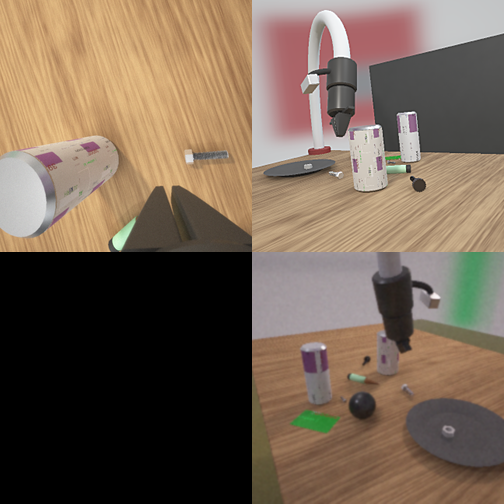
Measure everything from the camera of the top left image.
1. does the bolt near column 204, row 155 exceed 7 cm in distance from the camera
yes
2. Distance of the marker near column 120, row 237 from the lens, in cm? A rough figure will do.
approx. 21 cm
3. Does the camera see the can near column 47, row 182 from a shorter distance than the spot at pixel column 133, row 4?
yes
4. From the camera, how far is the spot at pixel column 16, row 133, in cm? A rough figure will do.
approx. 29 cm
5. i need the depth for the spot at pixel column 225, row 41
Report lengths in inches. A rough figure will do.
approx. 7 in
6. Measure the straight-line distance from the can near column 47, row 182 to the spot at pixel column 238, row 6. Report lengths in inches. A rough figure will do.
approx. 10 in
